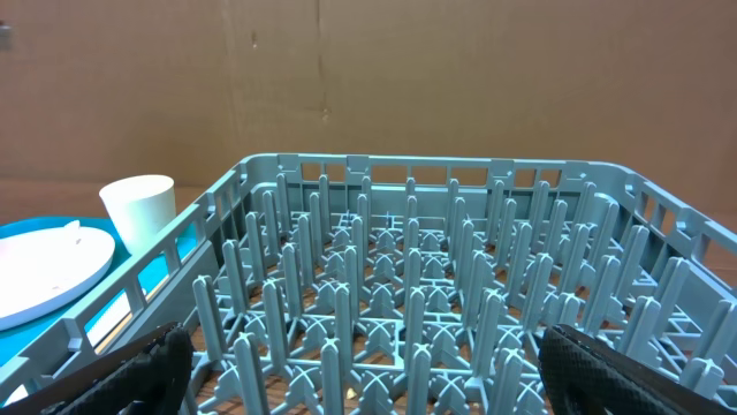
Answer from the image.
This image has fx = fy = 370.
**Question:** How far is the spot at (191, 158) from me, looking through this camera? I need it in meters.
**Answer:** About 0.645 m from the camera.

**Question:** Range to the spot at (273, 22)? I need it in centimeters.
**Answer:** The depth is 54.3 cm.

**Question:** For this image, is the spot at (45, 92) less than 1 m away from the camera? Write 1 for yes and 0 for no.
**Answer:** 1

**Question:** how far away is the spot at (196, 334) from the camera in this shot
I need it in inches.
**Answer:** The depth is 13.5 in.

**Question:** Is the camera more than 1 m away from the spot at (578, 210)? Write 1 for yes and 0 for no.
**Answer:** 0

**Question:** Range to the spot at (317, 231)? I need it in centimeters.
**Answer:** 46.1 cm.

